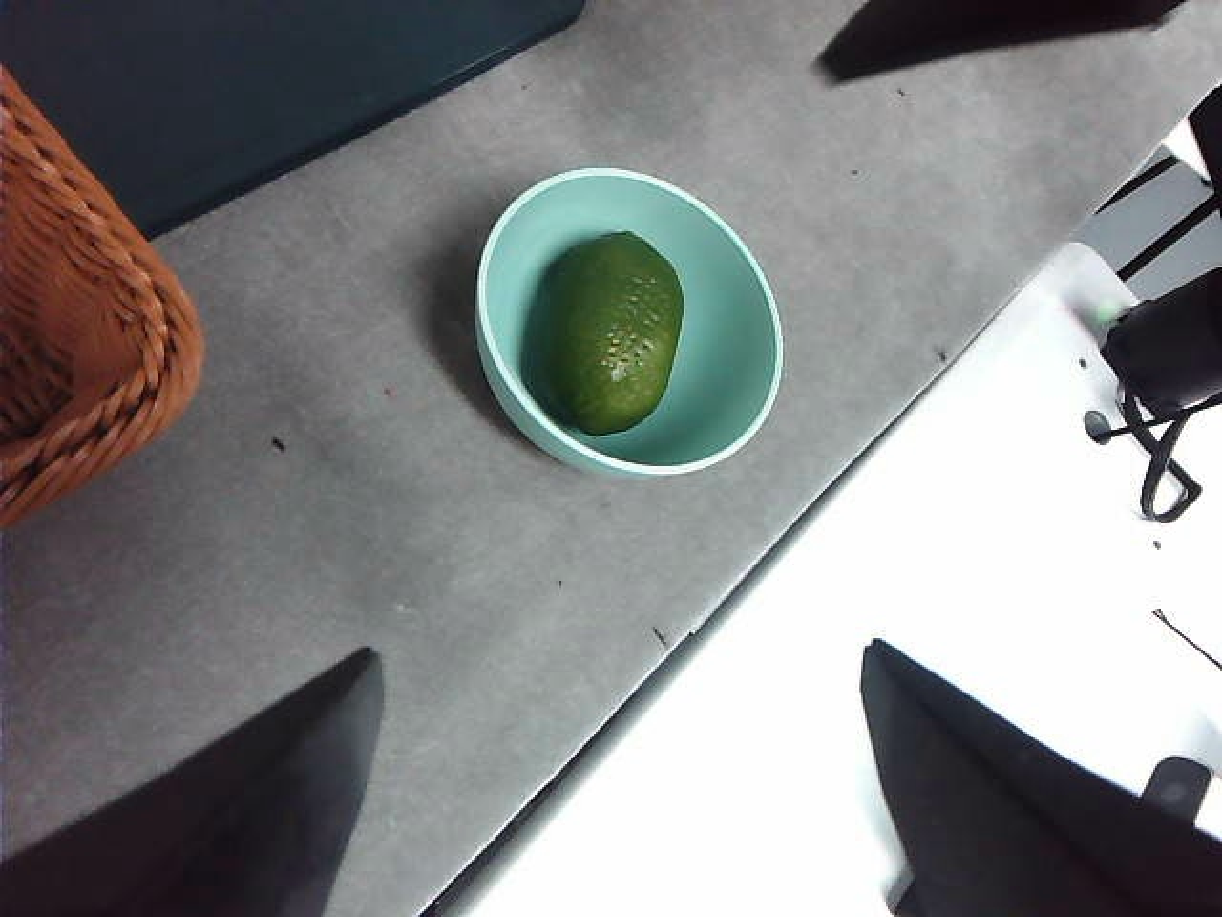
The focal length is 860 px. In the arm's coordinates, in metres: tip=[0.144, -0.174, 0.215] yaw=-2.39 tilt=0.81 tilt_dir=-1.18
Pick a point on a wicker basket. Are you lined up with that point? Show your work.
Wicker basket: at (100, 325)
Going straight down, the gripper lands at: (429, 753)
Offset right in the image ≈ -0.111 m
Offset up in the image ≈ 0.112 m
Image right, in the arm's axes = (cos(yaw), sin(yaw)) = (cos(-2.39), sin(-2.39)) = (-0.731, -0.683)
Image up, in the arm's axes = (-sin(yaw), cos(yaw)) = (0.683, -0.731)
Move = offset right × image right + offset up × image up = -0.111 × (-0.731, -0.683) + 0.112 × (0.683, -0.731) = (0.158, -0.006) m
New position = tip + move = (0.144, -0.174) + (0.158, -0.006) = (0.302, -0.180) m
Distance to move = √(0.158² + (-0.006)²) = 0.158 m
Lined up (within 0.02 m)? 0.158 ≥ 0.02, so no
